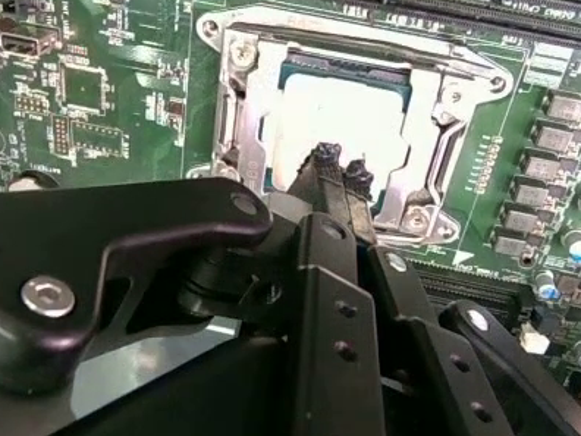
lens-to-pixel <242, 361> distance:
82 millimeters.
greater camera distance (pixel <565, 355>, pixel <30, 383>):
Pixel <565, 355>.
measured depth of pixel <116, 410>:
67 millimeters.
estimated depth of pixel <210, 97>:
203 millimeters.
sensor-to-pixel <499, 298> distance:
221 millimeters.
